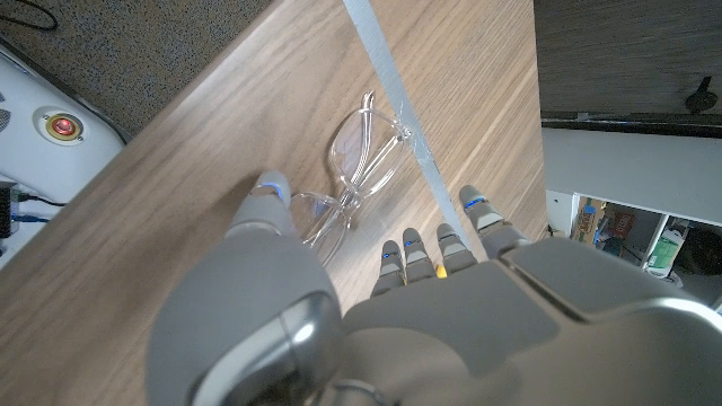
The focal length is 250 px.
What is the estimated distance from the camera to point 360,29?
171 millimetres

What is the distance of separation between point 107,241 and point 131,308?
1.50 inches

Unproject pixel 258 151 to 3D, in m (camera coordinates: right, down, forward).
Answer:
(-0.064, -0.036, 0.154)

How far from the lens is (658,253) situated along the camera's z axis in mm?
1366

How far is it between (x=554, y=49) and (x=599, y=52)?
19.5 centimetres

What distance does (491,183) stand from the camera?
34.7cm

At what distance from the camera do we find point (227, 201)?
0.152 meters

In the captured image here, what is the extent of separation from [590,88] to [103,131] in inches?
80.36

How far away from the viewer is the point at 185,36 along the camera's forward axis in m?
0.755

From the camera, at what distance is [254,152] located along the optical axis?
0.153 meters

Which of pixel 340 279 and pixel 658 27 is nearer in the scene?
pixel 340 279

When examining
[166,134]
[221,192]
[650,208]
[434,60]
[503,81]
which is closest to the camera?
[166,134]

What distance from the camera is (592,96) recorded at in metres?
1.397

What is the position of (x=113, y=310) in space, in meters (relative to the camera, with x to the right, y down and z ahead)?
(-0.134, 0.047, 0.134)

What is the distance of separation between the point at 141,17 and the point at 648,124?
2.204 metres

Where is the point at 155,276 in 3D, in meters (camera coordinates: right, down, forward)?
(-0.117, 0.032, 0.141)

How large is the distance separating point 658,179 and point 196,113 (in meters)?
1.879

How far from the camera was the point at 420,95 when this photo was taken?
22.1cm

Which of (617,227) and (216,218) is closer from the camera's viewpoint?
(216,218)

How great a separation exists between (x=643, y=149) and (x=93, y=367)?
81.02 inches

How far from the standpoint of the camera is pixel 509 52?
284mm

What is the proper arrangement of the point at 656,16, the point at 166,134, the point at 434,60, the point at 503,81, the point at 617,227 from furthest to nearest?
the point at 617,227
the point at 656,16
the point at 503,81
the point at 434,60
the point at 166,134

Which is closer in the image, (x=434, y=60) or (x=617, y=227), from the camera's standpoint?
(x=434, y=60)
